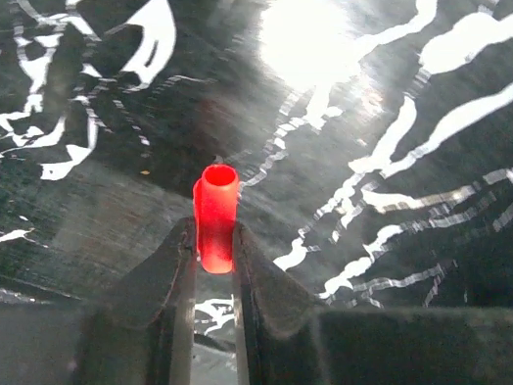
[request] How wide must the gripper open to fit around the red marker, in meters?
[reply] Width-wise, the red marker comes in at 0.013 metres.
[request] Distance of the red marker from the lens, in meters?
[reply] Relative to the camera, the red marker sits at a depth of 0.124 metres.
